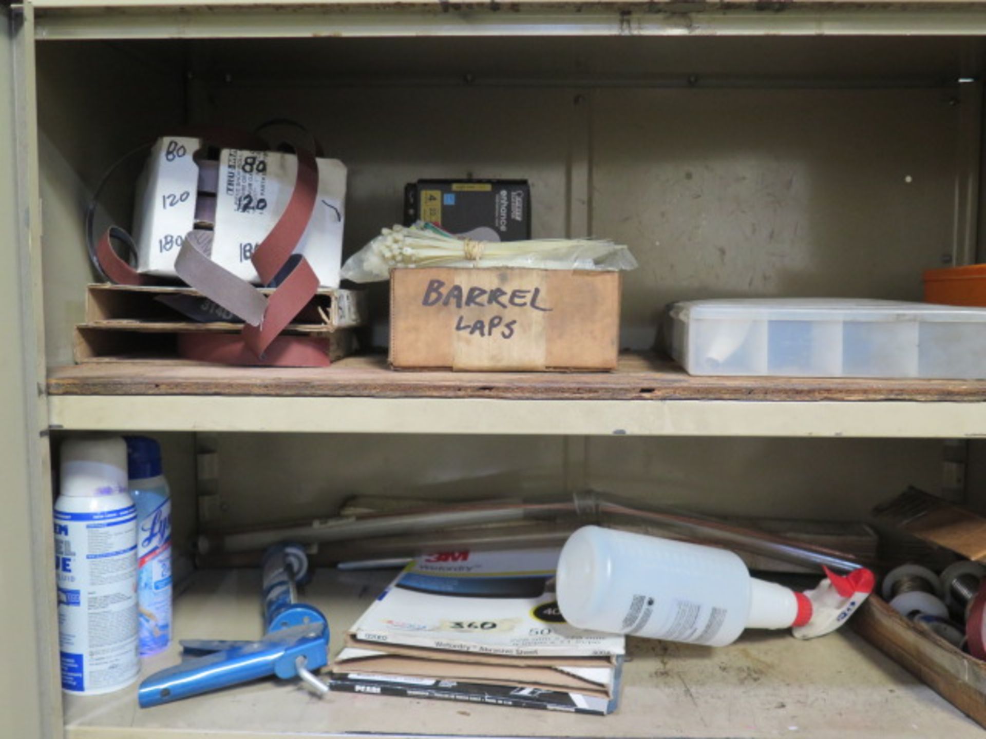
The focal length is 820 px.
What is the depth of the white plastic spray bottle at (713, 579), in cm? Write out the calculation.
Edges: (556, 564), (857, 609)
Actual span ~ 30.7 cm
Span in the image = sqrt((857 - 556)**2 + (609 - 564)**2) = 304 px
Distance from the camera = focal length * actual span / span in the image = 820 * 30.7 / 304 = 82.8 cm
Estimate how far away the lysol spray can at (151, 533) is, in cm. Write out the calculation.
Edges: (146, 436), (160, 652)
Actual span ~ 22.5 cm
Span in the image = sqrt((160 - 146)**2 + (652 - 436)**2) = 216 px
Distance from the camera = focal length * actual span / span in the image = 820 * 22.5 / 216 = 85.4 cm
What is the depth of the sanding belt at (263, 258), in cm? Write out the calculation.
Edges: (98, 267), (311, 267)
Actual span ~ 21.1 cm
Span in the image = 311 - 98 = 213 px
Distance from the camera = focal length * actual span / span in the image = 820 * 21.1 / 213 = 81.2 cm
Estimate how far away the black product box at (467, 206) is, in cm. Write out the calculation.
Edges: (403, 209), (531, 209)
Actual span ~ 15.4 cm
Span in the image = 531 - 403 = 128 px
Distance from the camera = focal length * actual span / span in the image = 820 * 15.4 / 128 = 98.7 cm
